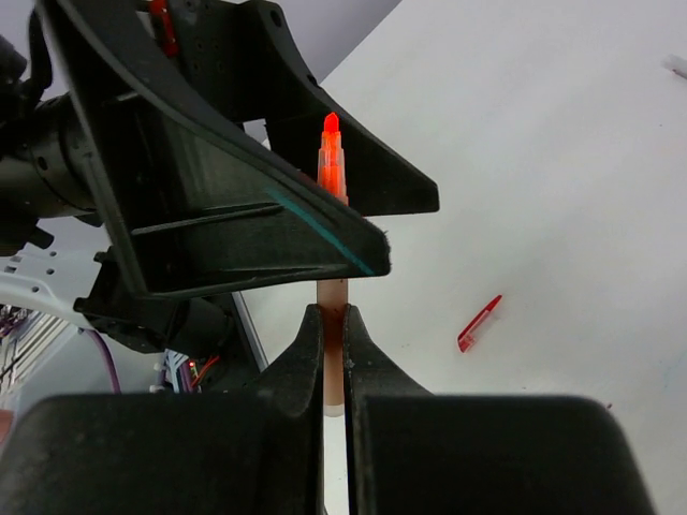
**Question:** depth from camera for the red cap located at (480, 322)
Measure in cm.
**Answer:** 31.9

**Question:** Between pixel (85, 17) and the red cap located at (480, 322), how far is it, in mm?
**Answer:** 294

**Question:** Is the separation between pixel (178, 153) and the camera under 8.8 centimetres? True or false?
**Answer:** false

